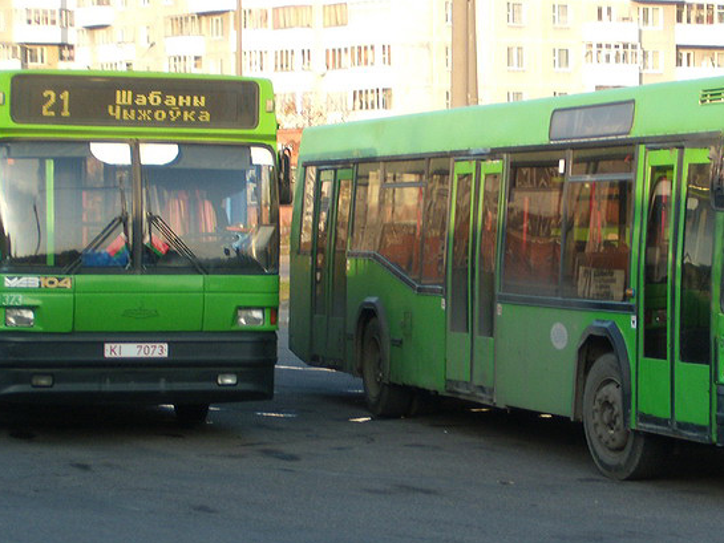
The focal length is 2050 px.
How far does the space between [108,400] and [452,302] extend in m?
3.08

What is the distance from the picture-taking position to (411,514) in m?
12.4

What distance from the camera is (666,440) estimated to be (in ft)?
45.4

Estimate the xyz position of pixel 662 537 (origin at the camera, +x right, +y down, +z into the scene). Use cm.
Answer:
(169, 150, 1148)

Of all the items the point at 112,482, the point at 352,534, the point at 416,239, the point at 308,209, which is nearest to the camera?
the point at 352,534

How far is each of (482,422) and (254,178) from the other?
358 cm

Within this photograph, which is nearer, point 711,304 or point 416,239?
point 711,304

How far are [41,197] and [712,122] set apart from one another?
560cm

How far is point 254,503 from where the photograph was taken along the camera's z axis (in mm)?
12873

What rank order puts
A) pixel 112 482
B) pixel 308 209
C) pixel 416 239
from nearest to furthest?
pixel 112 482 → pixel 416 239 → pixel 308 209

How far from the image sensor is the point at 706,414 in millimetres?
12770

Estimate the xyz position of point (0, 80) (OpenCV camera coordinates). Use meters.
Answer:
(-2.80, -1.48, 16.09)

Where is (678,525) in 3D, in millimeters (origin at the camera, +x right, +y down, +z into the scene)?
(1860, 1493, 11971)

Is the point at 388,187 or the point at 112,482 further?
the point at 388,187

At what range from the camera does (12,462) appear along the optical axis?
49.3 ft

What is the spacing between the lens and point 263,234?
16180mm

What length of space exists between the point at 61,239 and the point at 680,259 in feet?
17.0

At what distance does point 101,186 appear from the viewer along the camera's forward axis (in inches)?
628

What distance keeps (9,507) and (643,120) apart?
496 cm

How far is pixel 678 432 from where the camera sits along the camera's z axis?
13114 millimetres

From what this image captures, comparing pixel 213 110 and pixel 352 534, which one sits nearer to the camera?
pixel 352 534

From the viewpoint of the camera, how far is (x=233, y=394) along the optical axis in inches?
641

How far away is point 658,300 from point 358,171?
6.86 meters
